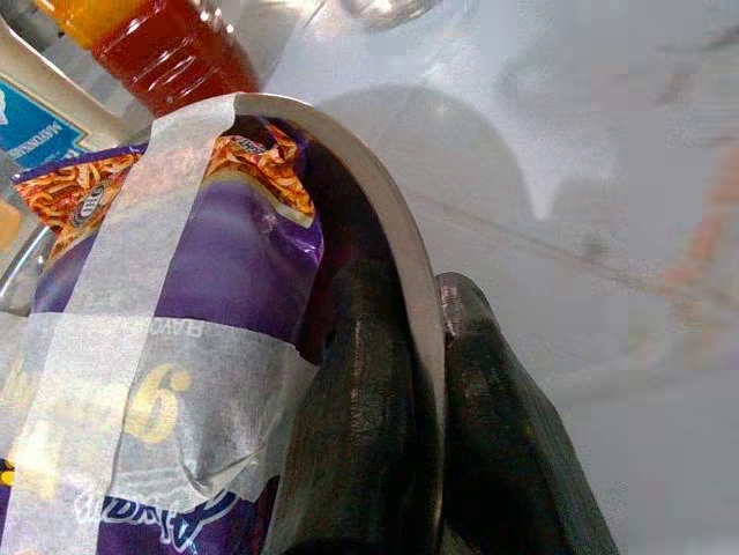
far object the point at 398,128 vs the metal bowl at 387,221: point at 398,128
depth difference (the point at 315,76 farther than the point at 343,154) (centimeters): 10.0
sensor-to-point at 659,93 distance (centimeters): 11.8
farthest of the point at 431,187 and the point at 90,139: point at 90,139
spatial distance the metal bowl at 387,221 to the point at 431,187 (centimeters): 5.0
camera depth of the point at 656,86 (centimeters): 11.9
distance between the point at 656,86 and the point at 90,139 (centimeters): 25.8
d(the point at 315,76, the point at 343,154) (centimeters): 11.8
